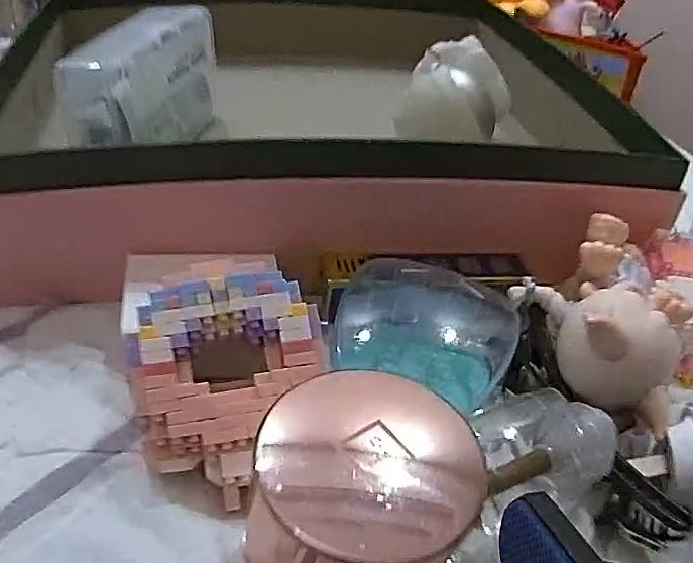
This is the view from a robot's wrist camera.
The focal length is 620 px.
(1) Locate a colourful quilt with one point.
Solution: not visible
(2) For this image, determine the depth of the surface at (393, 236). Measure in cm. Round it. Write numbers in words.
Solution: twenty-one centimetres
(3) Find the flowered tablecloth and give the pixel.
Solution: flowered tablecloth not visible
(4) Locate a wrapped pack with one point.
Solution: (142, 75)
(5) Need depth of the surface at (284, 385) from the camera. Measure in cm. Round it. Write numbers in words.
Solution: sixteen centimetres
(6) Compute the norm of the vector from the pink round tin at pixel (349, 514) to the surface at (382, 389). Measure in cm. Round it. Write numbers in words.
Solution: three centimetres
